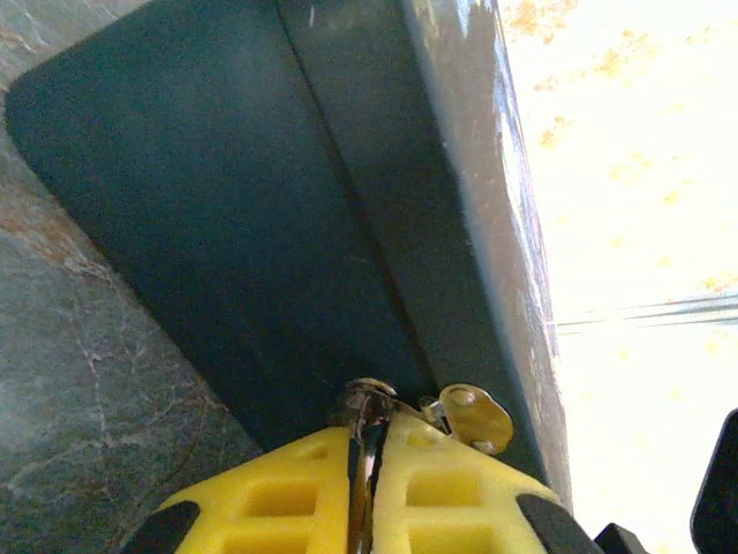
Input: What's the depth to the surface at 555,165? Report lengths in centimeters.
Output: 51.8 cm.
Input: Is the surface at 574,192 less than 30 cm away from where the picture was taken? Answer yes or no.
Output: No.
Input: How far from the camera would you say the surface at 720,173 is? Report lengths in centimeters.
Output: 50.5 cm.
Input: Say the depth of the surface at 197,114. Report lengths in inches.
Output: 2.7 in.
